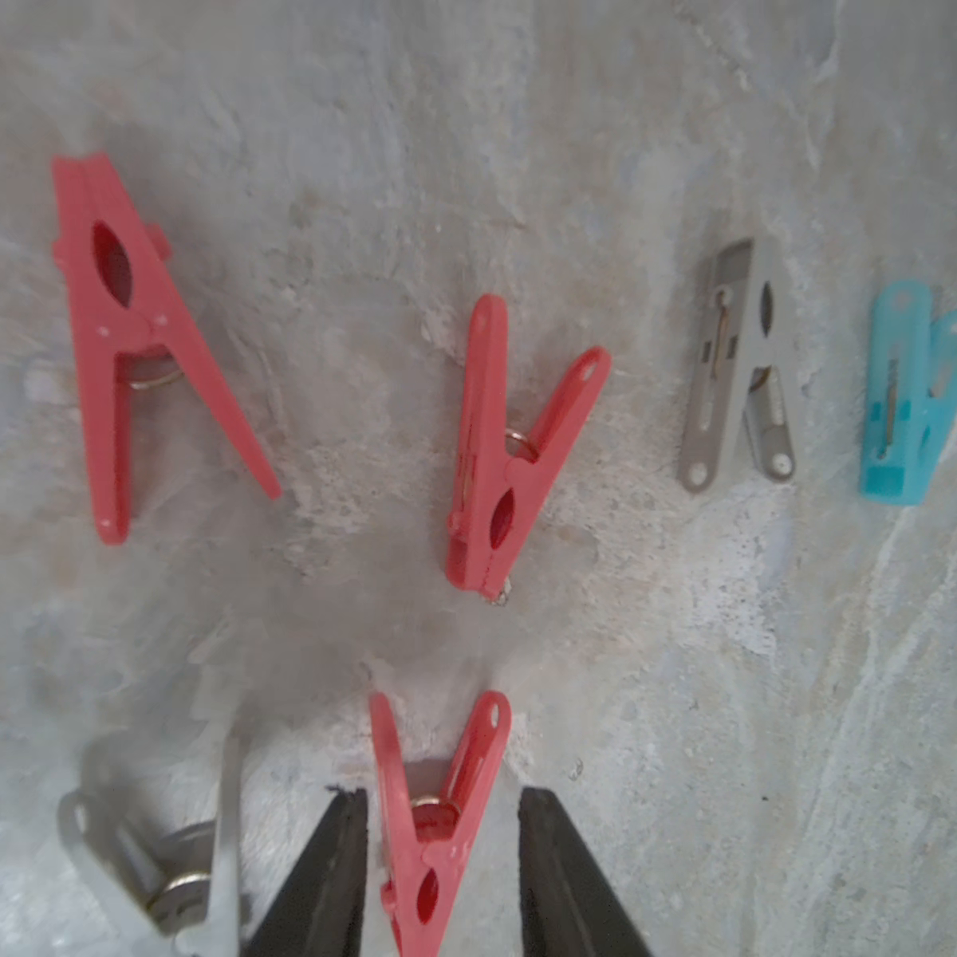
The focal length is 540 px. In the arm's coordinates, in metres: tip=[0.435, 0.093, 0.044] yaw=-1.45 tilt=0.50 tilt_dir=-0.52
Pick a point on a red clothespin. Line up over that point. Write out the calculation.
Red clothespin: pixel (133, 320)
Where the gripper would land: (407, 738)
Offset right in the image ≈ -0.049 m
Offset up in the image ≈ 0.078 m
Image right, in the arm's axes = (cos(yaw), sin(yaw)) = (cos(-1.45), sin(-1.45)) = (0.121, -0.993)
Image up, in the arm's axes = (-sin(yaw), cos(yaw)) = (0.993, 0.121)
Move = offset right × image right + offset up × image up = -0.049 × (0.121, -0.993) + 0.078 × (0.993, 0.121) = (0.072, 0.058) m
Goal = tip + move = (0.435, 0.093) + (0.072, 0.058) = (0.507, 0.151) m
Distance to move = √(0.072² + 0.058²) = 0.092 m
Lined up to begin with (within 0.02 m)? 0.092 ≥ 0.02, so no
